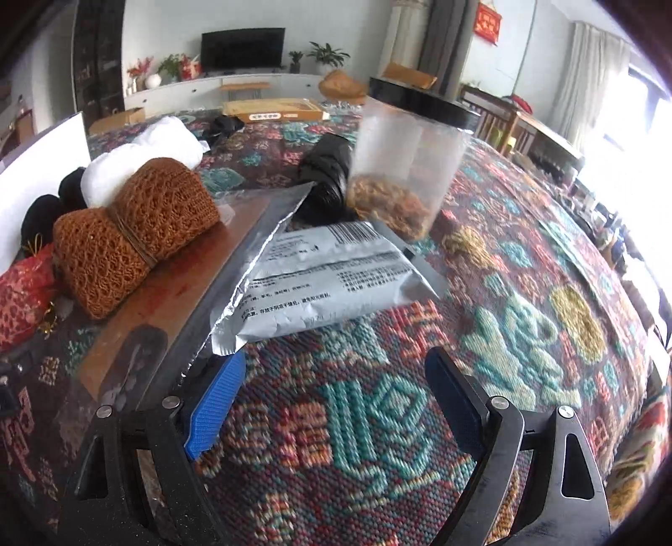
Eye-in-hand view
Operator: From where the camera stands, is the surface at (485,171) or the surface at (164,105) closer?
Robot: The surface at (485,171).
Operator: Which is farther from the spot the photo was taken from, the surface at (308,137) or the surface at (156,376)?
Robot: The surface at (308,137).
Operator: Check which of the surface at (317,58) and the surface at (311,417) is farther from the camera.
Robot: The surface at (317,58).
